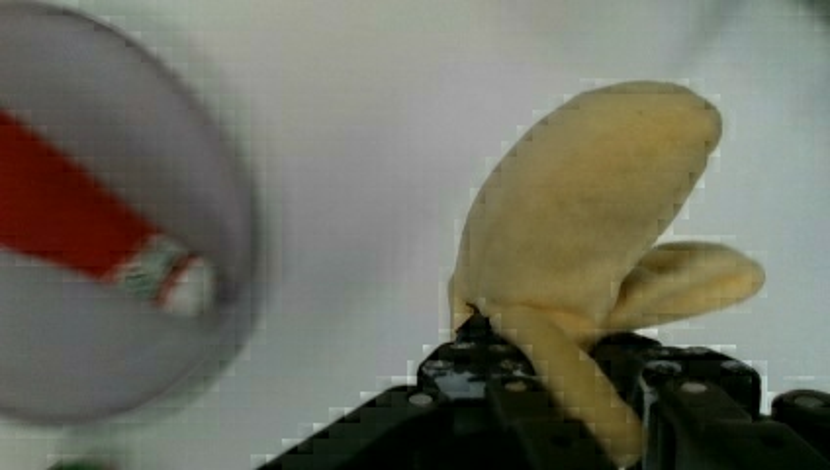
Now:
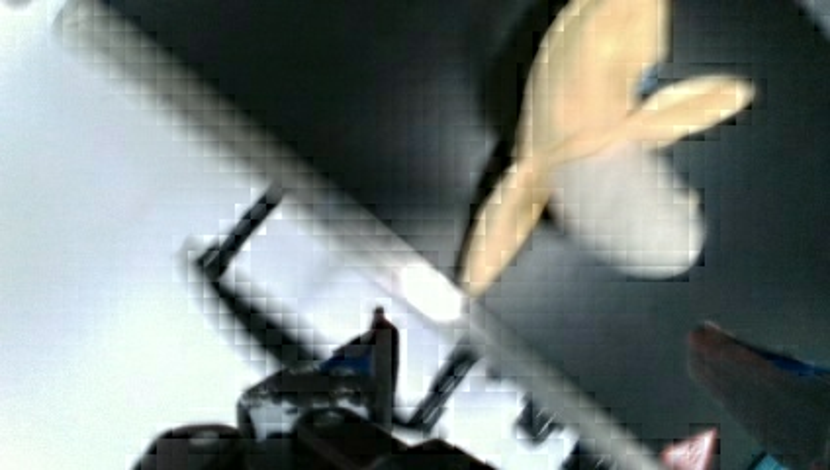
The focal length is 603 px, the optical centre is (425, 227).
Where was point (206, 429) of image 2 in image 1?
on the gripper
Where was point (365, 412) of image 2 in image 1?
on the gripper
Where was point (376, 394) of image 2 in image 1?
on the gripper
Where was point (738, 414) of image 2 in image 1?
on the gripper
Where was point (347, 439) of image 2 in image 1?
on the gripper
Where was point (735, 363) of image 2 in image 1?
on the gripper
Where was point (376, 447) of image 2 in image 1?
on the gripper
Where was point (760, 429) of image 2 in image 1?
on the gripper
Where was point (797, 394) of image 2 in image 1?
on the gripper
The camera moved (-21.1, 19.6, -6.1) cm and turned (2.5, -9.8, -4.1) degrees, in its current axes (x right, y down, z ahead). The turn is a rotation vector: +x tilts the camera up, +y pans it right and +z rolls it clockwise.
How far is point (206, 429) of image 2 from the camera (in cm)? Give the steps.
In image 1: it moves with the camera, so can't triangulate
Depth ~ 9.3 cm
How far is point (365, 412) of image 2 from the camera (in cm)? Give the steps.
In image 1: it moves with the camera, so can't triangulate
Depth ~ 10.8 cm
